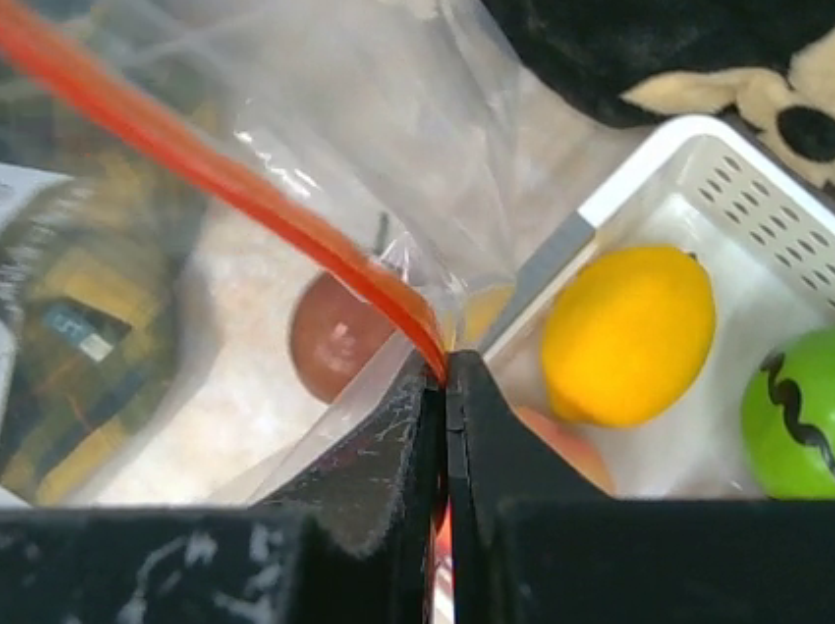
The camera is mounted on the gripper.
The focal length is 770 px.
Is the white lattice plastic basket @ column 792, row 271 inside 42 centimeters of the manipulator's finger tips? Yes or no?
yes
